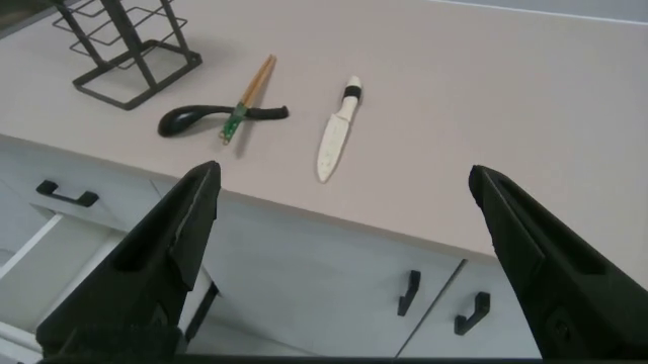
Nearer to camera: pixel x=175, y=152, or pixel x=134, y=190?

pixel x=175, y=152

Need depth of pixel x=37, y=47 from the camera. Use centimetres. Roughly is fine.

roughly 56 centimeters

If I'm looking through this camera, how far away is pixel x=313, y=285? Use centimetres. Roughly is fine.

roughly 59 centimeters

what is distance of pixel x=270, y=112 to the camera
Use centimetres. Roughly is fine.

roughly 45 centimeters

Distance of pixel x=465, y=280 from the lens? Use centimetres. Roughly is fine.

roughly 44 centimeters

